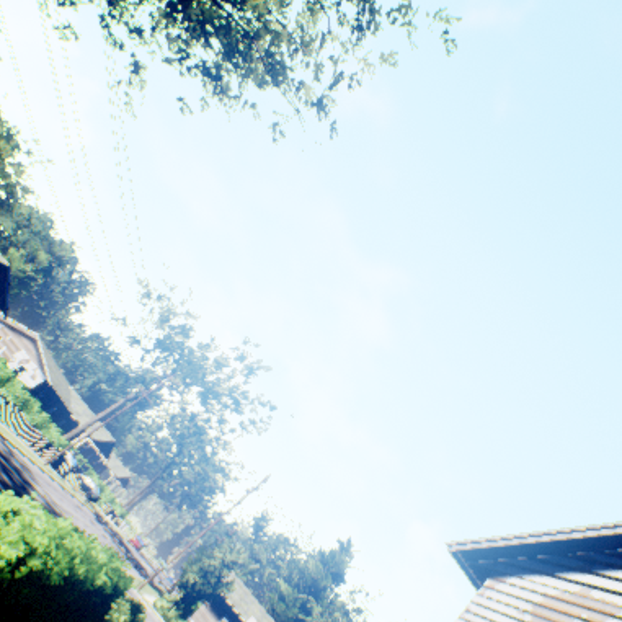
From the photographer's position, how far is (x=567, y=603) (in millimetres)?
9405

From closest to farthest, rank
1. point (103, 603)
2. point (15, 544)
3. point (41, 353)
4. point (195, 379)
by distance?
point (15, 544) → point (103, 603) → point (195, 379) → point (41, 353)

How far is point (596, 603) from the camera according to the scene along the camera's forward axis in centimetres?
900

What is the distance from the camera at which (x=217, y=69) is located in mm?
24851

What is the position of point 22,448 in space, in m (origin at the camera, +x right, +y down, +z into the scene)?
(-18.38, 9.00, 33.73)

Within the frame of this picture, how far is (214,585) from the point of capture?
3624cm

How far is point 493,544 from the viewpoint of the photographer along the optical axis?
1153 centimetres

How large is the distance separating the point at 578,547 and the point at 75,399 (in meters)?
73.3

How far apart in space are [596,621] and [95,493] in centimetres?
6243

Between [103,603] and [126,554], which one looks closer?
[103,603]

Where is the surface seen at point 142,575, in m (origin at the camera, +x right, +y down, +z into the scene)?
(-16.49, 26.40, 50.30)

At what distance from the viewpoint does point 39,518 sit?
6979 mm

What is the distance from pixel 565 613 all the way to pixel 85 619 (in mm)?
10528

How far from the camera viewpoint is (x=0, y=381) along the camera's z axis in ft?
156

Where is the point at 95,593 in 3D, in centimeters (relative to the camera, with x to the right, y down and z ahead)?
(-449, 598, 1068)

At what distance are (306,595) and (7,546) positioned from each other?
197ft

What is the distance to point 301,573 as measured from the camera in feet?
199

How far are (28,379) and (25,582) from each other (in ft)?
197

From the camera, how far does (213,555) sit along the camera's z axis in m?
36.8

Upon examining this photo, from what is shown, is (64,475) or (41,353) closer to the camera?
(64,475)

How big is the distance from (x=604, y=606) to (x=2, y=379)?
5092cm

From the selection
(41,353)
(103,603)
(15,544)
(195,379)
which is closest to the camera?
(15,544)
